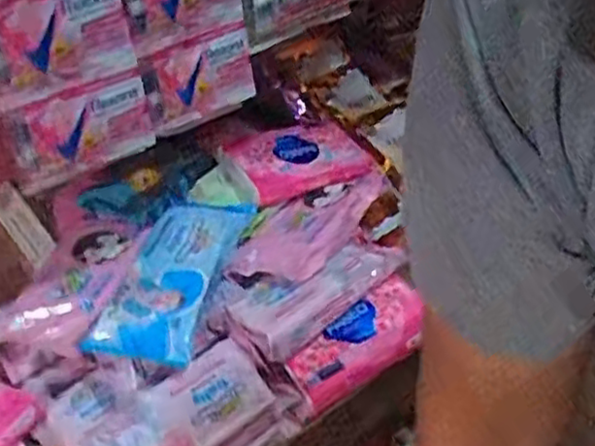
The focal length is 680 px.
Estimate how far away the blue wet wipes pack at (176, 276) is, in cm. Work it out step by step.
Endpoints: (200, 204), (131, 359)
Actual size ~ 17.2 cm
Apparent size = sqrt((200 - 131)**2 + (359 - 204)**2) = 170 px
Distance = focal length * actual size / apparent size = 680 * 17.2 / 170 = 68.8 cm
